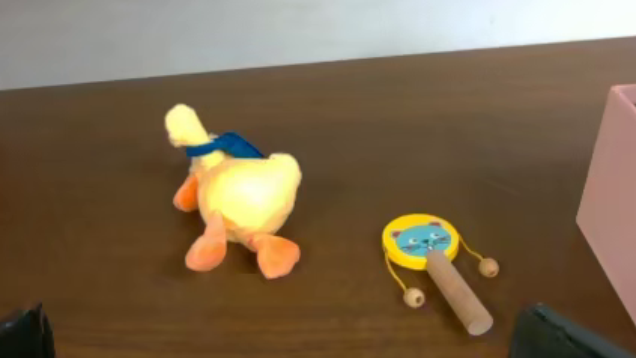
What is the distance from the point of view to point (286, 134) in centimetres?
48.8

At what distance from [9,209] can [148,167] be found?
0.423 feet

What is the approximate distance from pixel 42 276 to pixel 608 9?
63.6 centimetres

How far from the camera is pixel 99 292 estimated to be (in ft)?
1.11

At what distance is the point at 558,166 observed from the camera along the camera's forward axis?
1.317ft

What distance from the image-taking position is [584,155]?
1.348 ft

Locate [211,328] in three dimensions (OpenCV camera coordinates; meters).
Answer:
(-0.067, 0.093, 0.305)

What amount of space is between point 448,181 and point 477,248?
77 millimetres

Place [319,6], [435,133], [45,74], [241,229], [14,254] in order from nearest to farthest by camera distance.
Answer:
[241,229] < [14,254] < [435,133] < [319,6] < [45,74]

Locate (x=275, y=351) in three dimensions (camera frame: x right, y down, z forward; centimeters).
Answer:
(-2.5, 10.1, 28.8)

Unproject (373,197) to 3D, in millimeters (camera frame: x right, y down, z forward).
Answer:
(43, 15, 393)

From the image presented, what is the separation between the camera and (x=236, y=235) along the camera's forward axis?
33.5cm

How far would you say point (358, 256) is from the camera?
1.128 ft

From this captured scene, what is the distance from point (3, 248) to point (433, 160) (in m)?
0.37

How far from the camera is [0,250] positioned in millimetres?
385

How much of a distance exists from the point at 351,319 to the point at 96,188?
27.6 cm

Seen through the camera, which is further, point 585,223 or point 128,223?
point 128,223

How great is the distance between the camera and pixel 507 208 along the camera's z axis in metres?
0.37

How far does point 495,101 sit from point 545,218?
177 mm

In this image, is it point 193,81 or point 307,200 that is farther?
point 193,81

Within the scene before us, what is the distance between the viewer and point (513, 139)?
43.9cm

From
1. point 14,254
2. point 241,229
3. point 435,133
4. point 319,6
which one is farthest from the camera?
point 319,6

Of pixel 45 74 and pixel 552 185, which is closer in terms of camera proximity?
pixel 552 185
